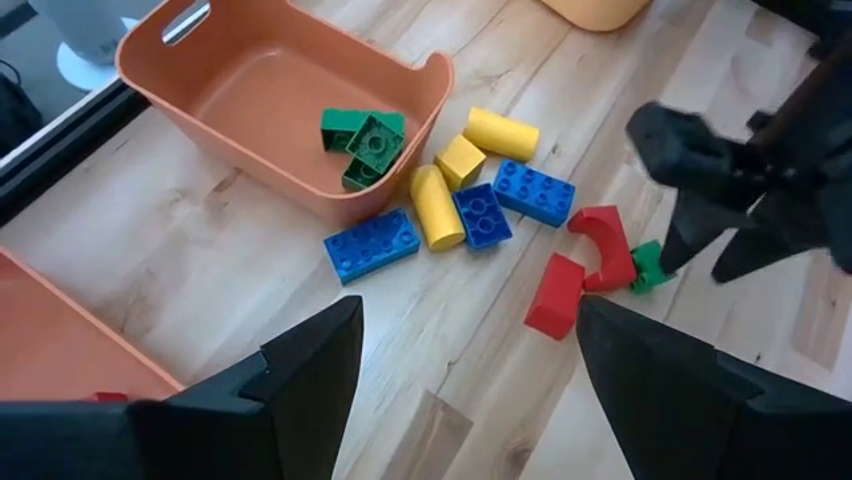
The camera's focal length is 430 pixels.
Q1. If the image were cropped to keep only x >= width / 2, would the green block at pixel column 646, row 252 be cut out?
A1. No

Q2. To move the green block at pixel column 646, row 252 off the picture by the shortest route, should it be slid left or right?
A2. Right

